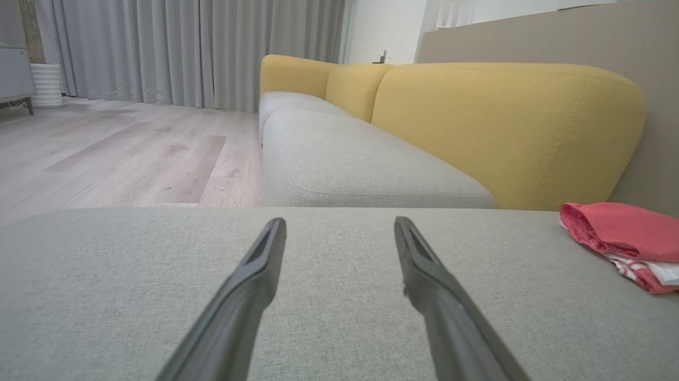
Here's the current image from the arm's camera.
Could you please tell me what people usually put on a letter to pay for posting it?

A postage stamp

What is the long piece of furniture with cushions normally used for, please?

Sitting or lounging

Can you tell how far pixel <282, 178> is from the camera? Answer in millimetres. Roughly is fine.

634 millimetres

Measure the garment seen at <630, 239> to pixel <282, 178>, straight line. Answer in millimetres. Roughly is fine.

596 millimetres

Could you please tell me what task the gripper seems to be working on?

Probably handling folded fabric

Can you tell how far the rounded yellow backrest seen at <513, 122> is from the camera? Answer in millimetres. Roughly is fine.

722 millimetres

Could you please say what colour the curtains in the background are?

Grey

